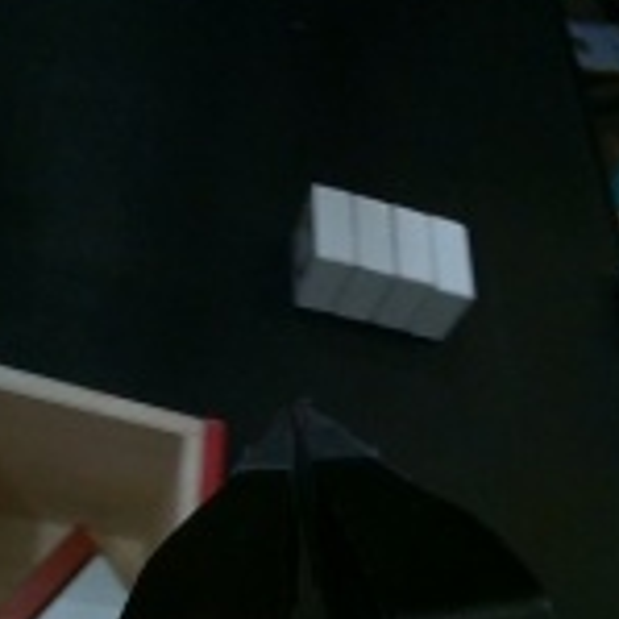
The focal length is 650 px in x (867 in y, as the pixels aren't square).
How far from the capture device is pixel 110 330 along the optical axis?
0.325 metres

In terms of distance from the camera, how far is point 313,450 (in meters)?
0.121

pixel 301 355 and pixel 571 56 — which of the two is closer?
pixel 301 355

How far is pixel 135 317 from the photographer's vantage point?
0.333 m

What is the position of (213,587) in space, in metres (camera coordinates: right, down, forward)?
(-0.012, 0.026, 0.079)

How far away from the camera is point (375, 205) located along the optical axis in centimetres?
36.6

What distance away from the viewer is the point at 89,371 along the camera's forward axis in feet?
1.025

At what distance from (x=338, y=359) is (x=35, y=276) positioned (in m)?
0.165

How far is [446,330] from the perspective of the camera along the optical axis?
0.382 metres

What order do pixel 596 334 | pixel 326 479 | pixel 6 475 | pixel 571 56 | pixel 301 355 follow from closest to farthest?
pixel 326 479, pixel 6 475, pixel 301 355, pixel 596 334, pixel 571 56

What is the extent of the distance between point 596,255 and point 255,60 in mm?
260

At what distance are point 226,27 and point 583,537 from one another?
0.331 metres

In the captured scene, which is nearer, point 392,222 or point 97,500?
point 97,500

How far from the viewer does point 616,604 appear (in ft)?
1.166

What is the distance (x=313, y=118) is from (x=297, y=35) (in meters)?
0.062

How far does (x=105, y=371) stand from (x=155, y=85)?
158 mm

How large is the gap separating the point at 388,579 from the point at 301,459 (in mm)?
43

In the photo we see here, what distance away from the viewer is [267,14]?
18.47 inches

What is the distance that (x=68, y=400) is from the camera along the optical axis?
20.6 centimetres

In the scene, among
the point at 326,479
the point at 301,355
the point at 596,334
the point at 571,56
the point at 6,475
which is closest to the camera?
the point at 326,479

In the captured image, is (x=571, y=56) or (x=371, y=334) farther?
(x=571, y=56)

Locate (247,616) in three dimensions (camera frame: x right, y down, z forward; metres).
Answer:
(-0.007, 0.027, 0.074)

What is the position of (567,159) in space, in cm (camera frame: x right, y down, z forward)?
(19.5, -8.5, 50.6)
